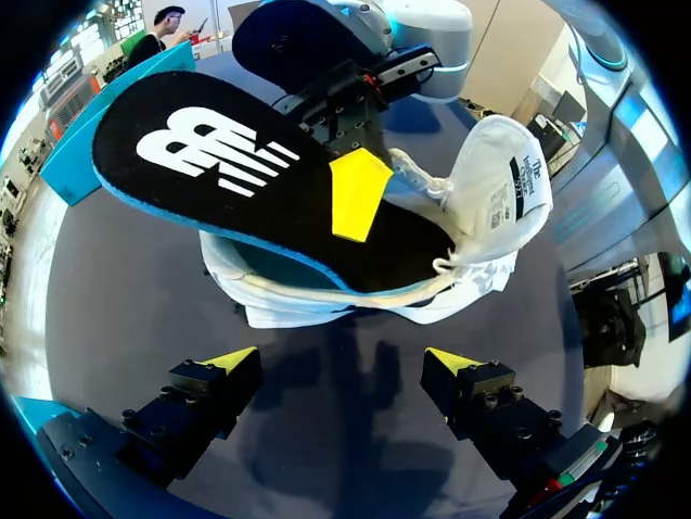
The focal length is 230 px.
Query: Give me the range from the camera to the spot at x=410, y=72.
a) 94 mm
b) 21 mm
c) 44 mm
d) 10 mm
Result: a
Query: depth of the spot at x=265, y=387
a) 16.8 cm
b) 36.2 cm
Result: a
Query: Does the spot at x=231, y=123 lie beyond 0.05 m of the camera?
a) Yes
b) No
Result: a
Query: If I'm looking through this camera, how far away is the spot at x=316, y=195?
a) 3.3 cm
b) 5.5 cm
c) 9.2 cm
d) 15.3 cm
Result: c
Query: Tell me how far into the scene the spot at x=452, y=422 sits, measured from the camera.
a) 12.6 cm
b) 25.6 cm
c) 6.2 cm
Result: c
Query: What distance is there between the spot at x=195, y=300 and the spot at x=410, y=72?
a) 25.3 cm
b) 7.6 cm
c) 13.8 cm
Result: a
